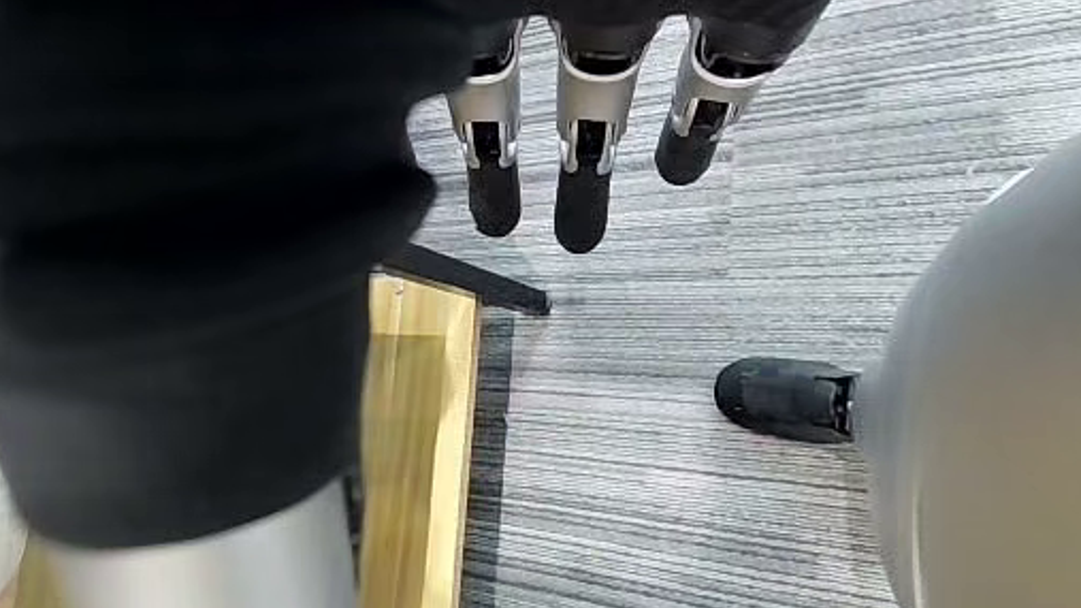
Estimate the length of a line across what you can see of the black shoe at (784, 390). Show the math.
Physical size ≈ 6.2 cm
Opposite edges: (779, 436), (789, 360)
Size in the image = √((789 - 779)² + (436 - 360)²) = 77 px
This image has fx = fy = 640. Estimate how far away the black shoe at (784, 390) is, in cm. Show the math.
Distance from the camera = focal length × physical size / size in the image = 640 × 6.2 / 77 = 51.5 cm
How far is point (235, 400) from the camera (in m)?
0.053
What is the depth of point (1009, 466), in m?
0.134
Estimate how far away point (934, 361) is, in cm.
15.3
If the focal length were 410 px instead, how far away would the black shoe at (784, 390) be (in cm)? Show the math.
Distance from the camera = focal length × physical size / size in the image = 410 × 6.2 / 77 = 33.0 cm
